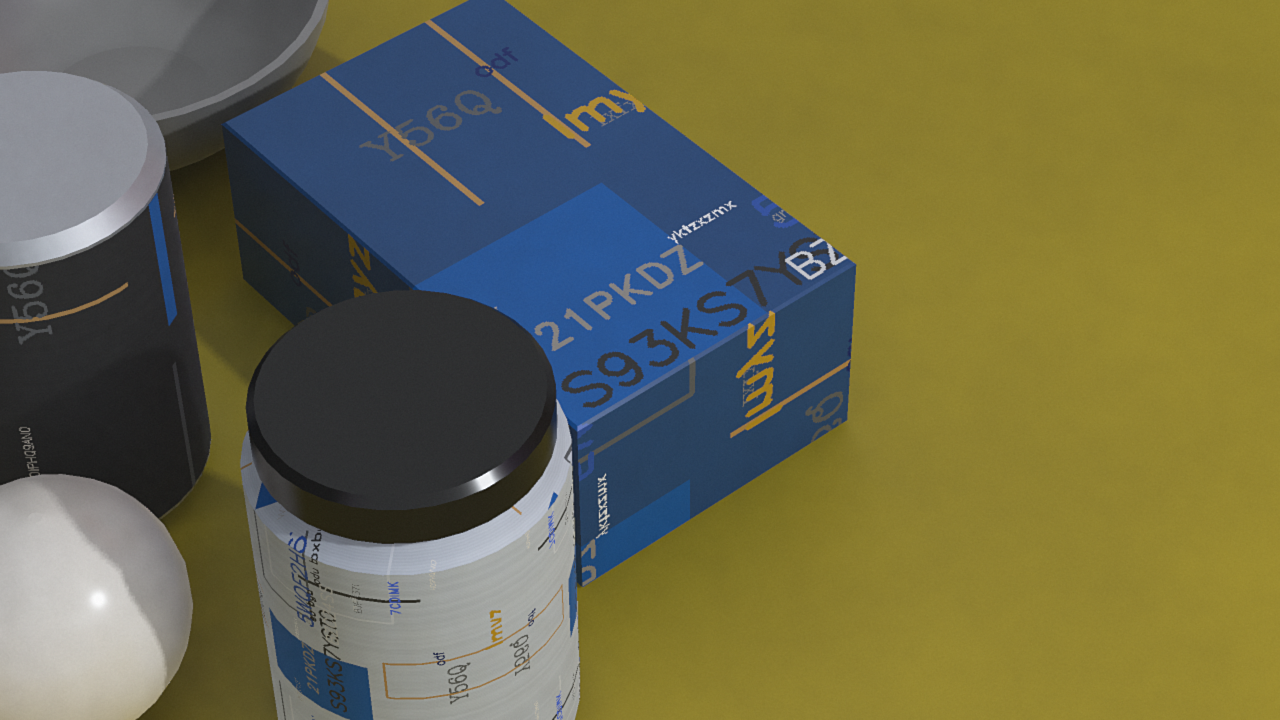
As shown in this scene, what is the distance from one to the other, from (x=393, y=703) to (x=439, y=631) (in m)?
0.028

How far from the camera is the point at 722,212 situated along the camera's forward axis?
78.4 centimetres

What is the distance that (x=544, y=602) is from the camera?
0.681 meters

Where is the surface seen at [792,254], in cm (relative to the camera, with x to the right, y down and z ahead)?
(4.0, -2.8, 77.2)

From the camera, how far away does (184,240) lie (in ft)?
2.847

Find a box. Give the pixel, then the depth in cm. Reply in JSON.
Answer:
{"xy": [564, 244], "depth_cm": 77.5}

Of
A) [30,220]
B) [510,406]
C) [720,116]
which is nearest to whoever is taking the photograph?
[510,406]

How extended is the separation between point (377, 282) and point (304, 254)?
0.039 metres

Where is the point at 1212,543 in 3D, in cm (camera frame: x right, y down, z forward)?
(15.2, 4.9, 77.8)

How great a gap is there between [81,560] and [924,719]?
213mm

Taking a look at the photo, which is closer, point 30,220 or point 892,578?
point 30,220

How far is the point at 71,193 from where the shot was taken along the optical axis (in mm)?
716

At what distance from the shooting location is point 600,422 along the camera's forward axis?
0.732 metres

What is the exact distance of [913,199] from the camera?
87.8 cm

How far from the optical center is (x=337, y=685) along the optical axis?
682 millimetres

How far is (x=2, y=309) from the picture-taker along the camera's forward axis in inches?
28.07

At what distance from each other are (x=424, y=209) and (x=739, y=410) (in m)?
0.101

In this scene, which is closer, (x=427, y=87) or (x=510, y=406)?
(x=510, y=406)
